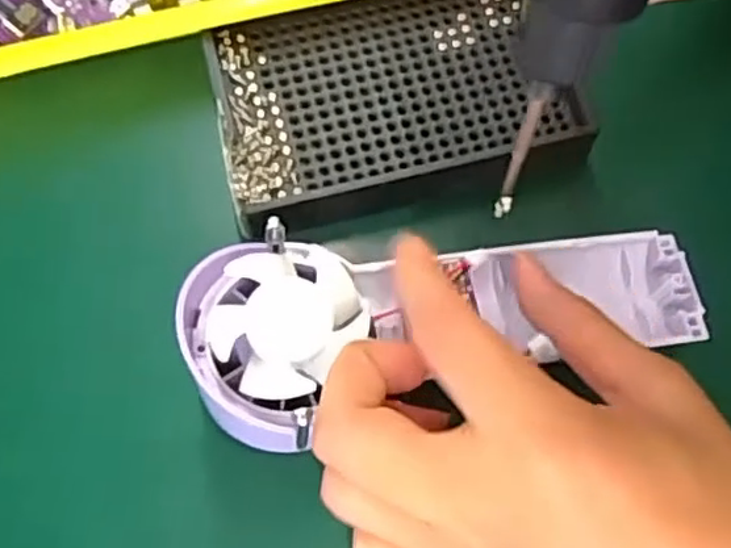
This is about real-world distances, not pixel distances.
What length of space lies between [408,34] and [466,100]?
0.123ft

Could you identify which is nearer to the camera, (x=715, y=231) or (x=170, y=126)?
(x=715, y=231)

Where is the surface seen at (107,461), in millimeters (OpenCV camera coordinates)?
(-155, 113, 474)

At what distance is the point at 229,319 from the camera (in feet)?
0.798

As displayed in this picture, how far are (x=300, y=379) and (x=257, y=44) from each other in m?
0.150

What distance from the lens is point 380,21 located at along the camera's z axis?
31.9 centimetres

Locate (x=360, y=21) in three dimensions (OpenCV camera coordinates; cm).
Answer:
(-0.2, -10.2, 31.8)

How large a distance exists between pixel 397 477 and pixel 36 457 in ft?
1.084

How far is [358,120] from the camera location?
304 millimetres

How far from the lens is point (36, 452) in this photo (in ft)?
1.517

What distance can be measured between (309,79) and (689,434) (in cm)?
19.0

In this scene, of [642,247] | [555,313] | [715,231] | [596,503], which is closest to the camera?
[596,503]

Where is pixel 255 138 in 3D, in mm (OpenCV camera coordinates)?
(-41, -51, 298)

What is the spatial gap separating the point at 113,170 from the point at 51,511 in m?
0.200

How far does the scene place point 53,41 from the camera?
11.62 inches

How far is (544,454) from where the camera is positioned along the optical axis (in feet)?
0.639

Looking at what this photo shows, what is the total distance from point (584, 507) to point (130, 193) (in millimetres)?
347

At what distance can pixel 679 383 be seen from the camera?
0.223 metres

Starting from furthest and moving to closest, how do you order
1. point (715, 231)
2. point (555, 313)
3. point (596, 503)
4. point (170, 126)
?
1. point (170, 126)
2. point (715, 231)
3. point (555, 313)
4. point (596, 503)

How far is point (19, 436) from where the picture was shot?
460 millimetres

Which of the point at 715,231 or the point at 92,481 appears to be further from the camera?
the point at 92,481

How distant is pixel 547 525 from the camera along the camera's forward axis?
196mm
